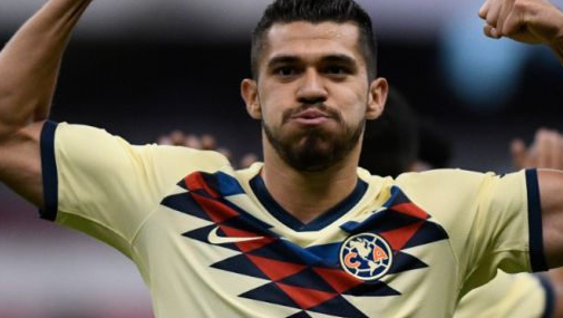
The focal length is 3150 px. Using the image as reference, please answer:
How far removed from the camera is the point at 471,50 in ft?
124

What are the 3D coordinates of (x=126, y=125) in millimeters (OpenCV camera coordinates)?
(-1890, -408, 38439)

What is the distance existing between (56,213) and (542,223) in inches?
50.5

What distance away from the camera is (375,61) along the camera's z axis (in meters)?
8.74

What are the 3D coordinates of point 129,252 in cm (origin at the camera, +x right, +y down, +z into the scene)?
(-41, 25, 857)

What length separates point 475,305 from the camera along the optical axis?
37.7 ft

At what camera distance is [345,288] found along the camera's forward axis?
324 inches

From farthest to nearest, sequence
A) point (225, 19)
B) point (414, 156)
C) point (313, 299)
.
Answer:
1. point (225, 19)
2. point (414, 156)
3. point (313, 299)

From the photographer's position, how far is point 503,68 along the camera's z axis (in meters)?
37.7

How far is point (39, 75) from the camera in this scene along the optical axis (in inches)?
326

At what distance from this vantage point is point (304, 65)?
27.4 feet

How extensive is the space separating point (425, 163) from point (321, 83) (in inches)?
196

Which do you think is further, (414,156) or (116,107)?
(116,107)

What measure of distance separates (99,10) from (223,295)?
28014 mm

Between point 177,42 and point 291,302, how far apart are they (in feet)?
101

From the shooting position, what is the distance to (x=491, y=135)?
125ft

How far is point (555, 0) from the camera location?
34.8 m

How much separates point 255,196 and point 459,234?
1.93ft

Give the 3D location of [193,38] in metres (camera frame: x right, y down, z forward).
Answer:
(-1.08, -1.47, 38.59)

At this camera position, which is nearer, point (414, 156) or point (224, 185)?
point (224, 185)

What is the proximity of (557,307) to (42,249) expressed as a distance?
21938 millimetres

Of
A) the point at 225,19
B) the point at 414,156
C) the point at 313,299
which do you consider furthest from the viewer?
the point at 225,19
